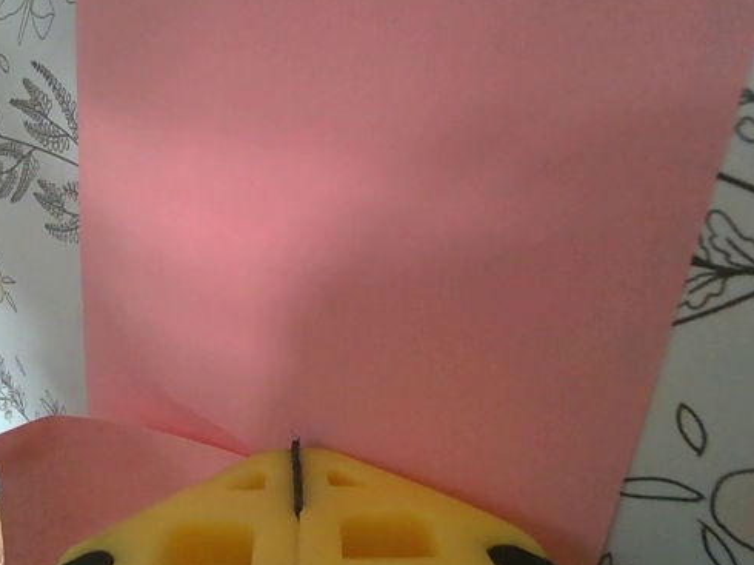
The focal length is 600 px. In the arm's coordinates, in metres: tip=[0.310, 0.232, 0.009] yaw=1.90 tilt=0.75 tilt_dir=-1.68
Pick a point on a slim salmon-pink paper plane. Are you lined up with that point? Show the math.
Slim salmon-pink paper plane: at (408, 123)
Spot straight below the gripper: (305, 475)
Error right in the image ≈ 0.018 m
Error up in the image ≈ 0.053 m
Image right, in the arm's axes = (cos(yaw), sin(yaw)) = (cos(1.90), sin(1.90)) = (-0.323, 0.946)
Image up, in the arm's axes = (-sin(yaw), cos(yaw)) = (-0.946, -0.323)
Move = error right * image right + error up * image up = 0.018 * (-0.323, 0.946) + 0.053 * (-0.946, -0.323) = (-0.056, 0.000) m
New position = tip + move = (0.310, 0.232) + (-0.056, 0.000) = (0.254, 0.232) m
Distance to move = sqrt((-0.056)^2 + 0.000^2) = 0.056 m
Lined up (within 0.02 m)? 0.056 >= 0.02, so no
